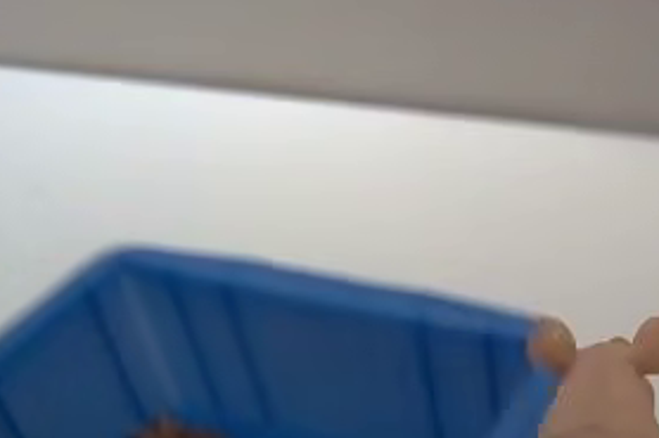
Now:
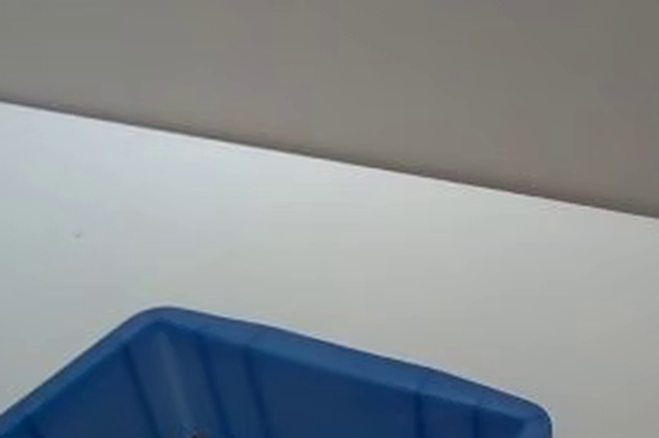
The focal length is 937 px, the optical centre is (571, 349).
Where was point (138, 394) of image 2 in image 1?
[109, 346]
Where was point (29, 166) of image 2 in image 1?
out of view
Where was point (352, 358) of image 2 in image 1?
[343, 290]
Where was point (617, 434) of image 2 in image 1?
hidden
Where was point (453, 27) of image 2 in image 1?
out of view
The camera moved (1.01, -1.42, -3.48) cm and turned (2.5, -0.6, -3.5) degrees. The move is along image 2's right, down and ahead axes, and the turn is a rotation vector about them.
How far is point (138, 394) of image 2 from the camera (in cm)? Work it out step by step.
Same point in image 1: (109, 346)
Lens distortion: small
With the camera's turn undone = (109, 346) rotated by (-2.5, 0.6, 3.5) degrees = (121, 359)
Disparity in y = 359 - 394 = -35 px
Pixels from centre = 359 - 349 = 10 px
Depth = (focal length × move down - pixels from centre × move ahead) / disparity = (937 × (-1.42) - 10 × (-3.48)) / (-35) = (-1330.54 - (-34.8)) / (-35) = -1295.74 / (-35) = 37.0 cm
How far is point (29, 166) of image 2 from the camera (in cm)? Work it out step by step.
Same point in image 1: out of view, so can't triangulate
Estimated depth ≈ 62.7 cm
